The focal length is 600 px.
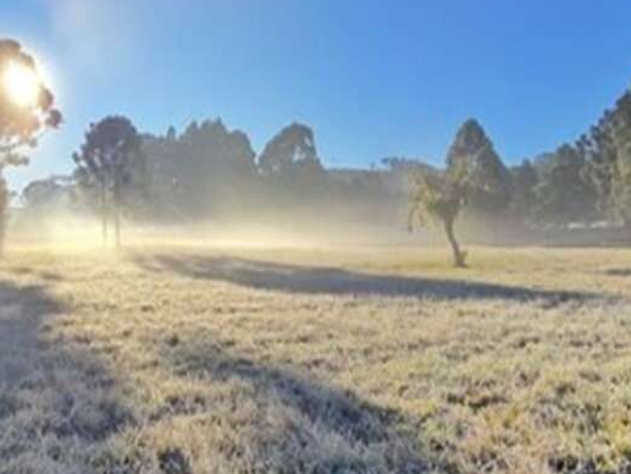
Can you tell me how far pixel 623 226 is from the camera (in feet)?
146

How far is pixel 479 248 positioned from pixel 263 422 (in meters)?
31.5

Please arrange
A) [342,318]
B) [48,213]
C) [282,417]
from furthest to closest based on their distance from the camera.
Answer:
[48,213] > [342,318] > [282,417]

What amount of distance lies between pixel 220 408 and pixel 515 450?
203 centimetres

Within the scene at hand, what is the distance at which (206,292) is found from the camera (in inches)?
524

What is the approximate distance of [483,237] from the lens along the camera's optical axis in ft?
171

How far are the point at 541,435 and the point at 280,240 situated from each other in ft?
173

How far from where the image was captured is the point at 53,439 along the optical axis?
3.61 metres

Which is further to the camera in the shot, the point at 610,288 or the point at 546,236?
the point at 546,236

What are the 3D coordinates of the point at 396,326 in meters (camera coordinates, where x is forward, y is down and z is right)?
(8.03, 1.22, 1.05)

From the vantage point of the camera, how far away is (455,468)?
3.28 metres

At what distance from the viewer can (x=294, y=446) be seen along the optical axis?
3542 mm

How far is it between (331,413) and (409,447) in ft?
2.80

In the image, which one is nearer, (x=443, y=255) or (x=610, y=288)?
(x=610, y=288)

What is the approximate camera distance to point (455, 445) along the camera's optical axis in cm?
360

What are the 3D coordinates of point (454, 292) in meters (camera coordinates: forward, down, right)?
(12.61, 1.19, 2.86)

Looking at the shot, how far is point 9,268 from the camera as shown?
844 inches

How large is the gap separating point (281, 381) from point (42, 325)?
4.89 m

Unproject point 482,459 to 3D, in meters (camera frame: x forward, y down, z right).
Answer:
(3.42, 1.28, 0.94)

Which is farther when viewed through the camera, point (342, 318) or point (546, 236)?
point (546, 236)

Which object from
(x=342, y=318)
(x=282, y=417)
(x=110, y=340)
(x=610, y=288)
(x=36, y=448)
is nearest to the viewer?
(x=36, y=448)

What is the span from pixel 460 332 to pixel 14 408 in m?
5.09

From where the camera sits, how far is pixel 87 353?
633 cm
